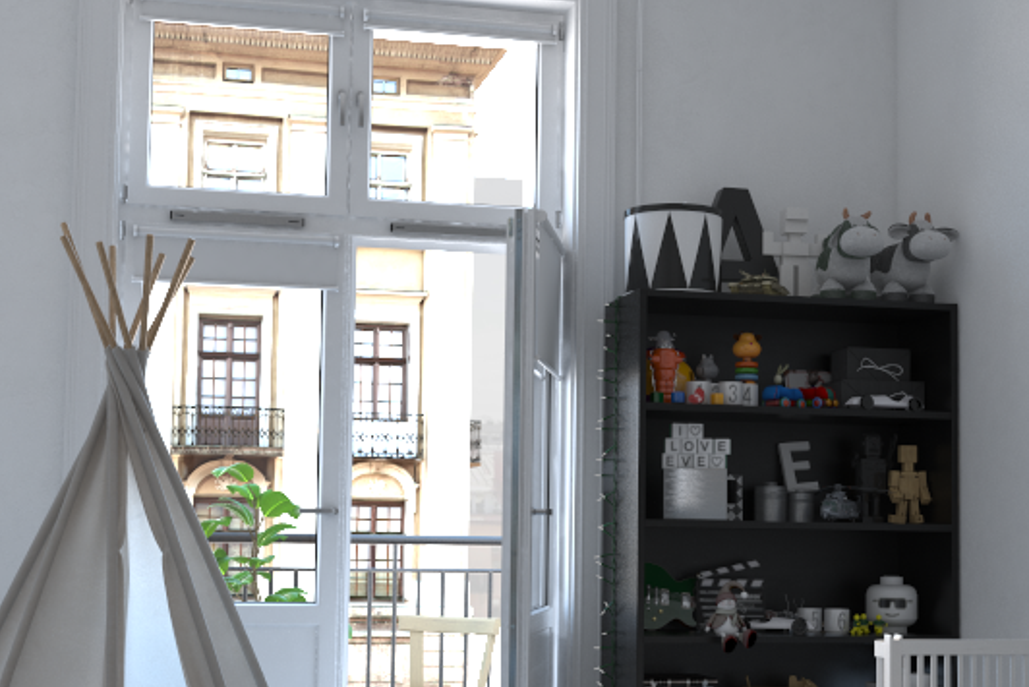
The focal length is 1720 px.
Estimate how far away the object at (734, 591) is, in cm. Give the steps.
Edge pixels: (696, 598), (762, 589)
True size ≈ 18.6 cm
Size in pixels = √((762 - 696)² + (598 - 589)²) = 67 px
Distance from the camera = focal length · true size / size in pixels = 1720 · 18.6 / 67 = 477.5 cm
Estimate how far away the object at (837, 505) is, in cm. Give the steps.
Edge pixels: (787, 502), (886, 502)
True size ≈ 27.6 cm
Size in pixels = 886 - 787 = 99 px
Distance from the camera = focal length · true size / size in pixels = 1720 · 27.6 / 99 = 479.5 cm
